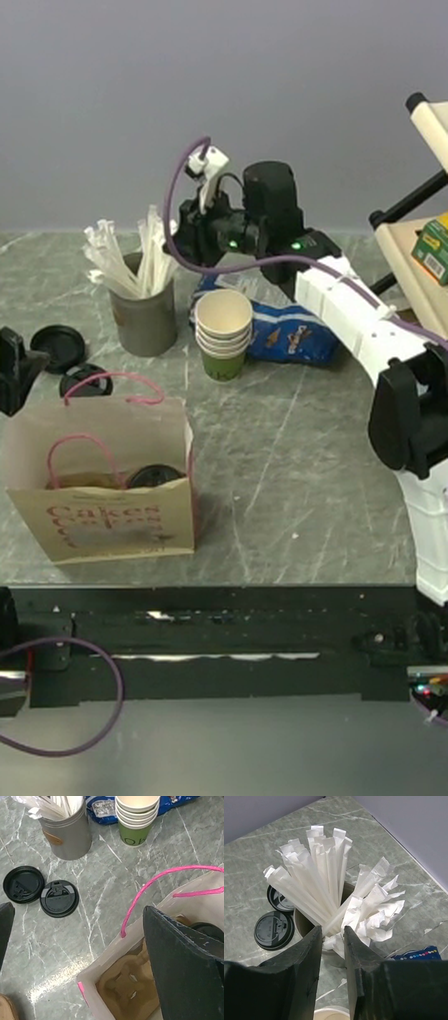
- Tell me whether the brown cup carrier at 128,987 is left or right of the end effector. Answer in JSON.
- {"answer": "right"}
- how far ahead along the gripper direction is the brown cup carrier at 128,987
(Unit: millimeters) A rough figure will do. Answer in JSON.
- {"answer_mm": 49}
